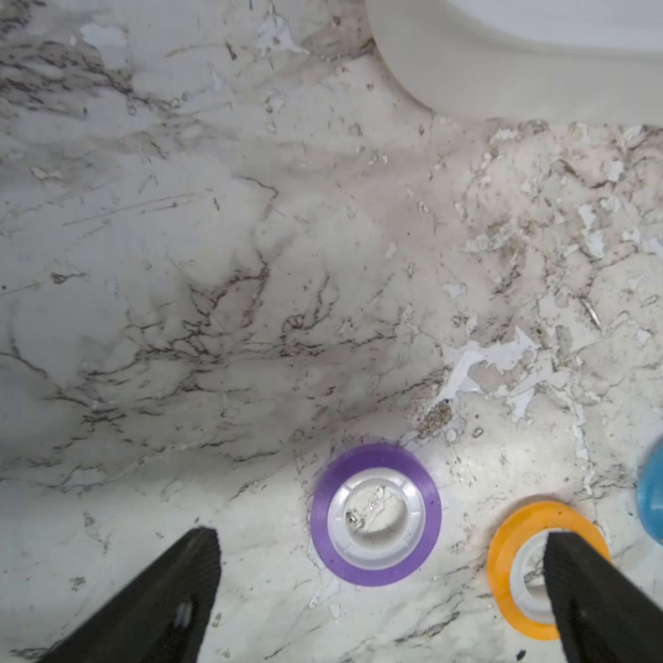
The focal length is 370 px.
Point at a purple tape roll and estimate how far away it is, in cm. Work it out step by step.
Position in the image: (322, 517)
Opposite edges: (343, 453), (405, 577)
Size in pixels = sqrt((405 - 343)^2 + (577 - 453)^2) = 139 px
Real size ≈ 5.5 cm
Distance from the camera = focal length * real size / size in pixels = 370 * 5.5 / 139 = 14.6 cm
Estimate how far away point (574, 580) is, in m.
0.080
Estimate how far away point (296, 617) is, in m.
0.157
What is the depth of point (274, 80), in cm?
14.2
